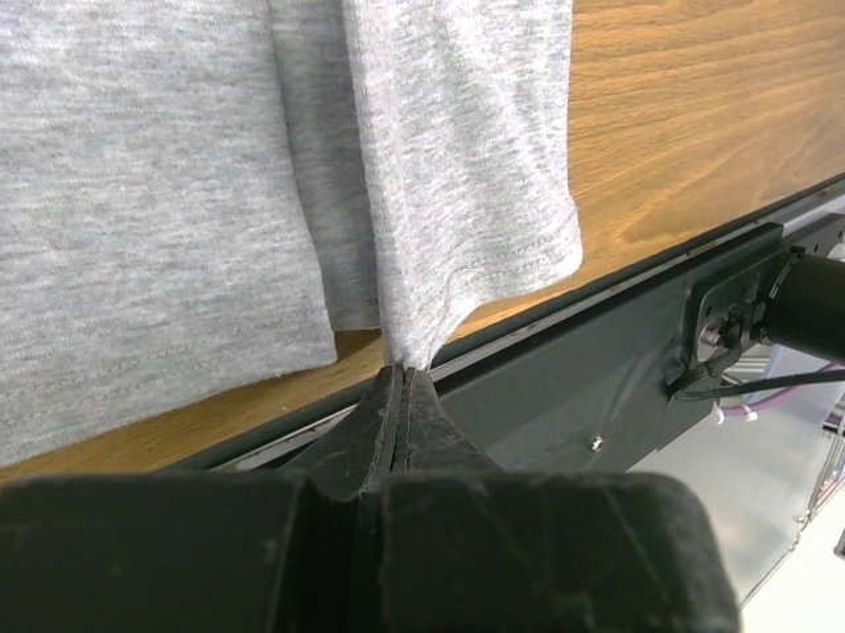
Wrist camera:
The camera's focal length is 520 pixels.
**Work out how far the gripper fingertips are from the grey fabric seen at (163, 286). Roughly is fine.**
About 7 centimetres

